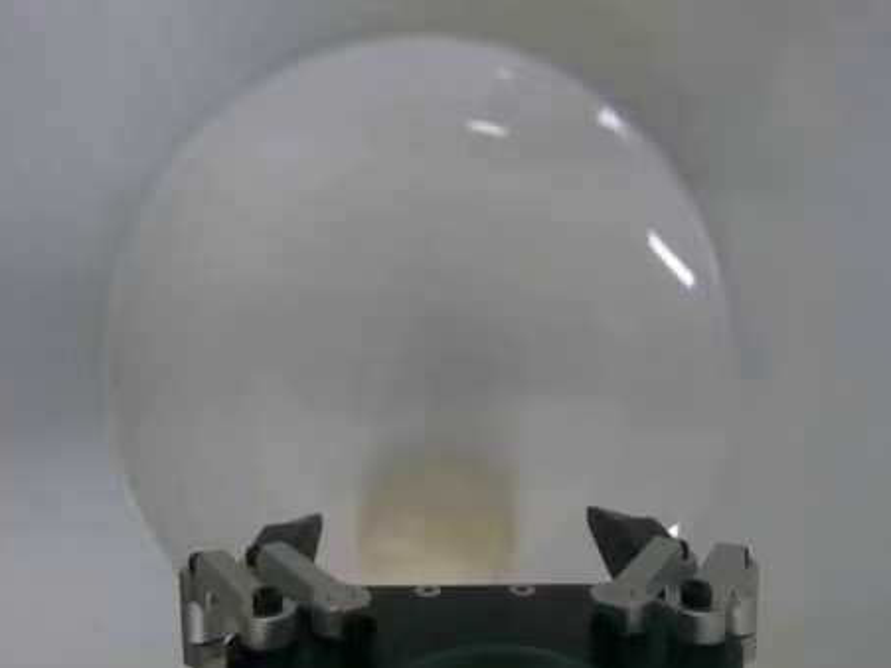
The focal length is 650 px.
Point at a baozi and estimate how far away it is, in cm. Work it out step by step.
Pixel: (431, 518)
Edges: (360, 519), (512, 519)
Size in the image = 512 - 360 = 152 px
Physical size ≈ 8.1 cm
Depth = focal length × physical size / size in the image = 650 × 8.1 / 152 = 34.6 cm
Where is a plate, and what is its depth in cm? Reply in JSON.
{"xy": [425, 257], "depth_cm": 33.0}
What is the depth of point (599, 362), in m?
0.354
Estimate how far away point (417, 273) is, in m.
0.330
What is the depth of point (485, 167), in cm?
32.9
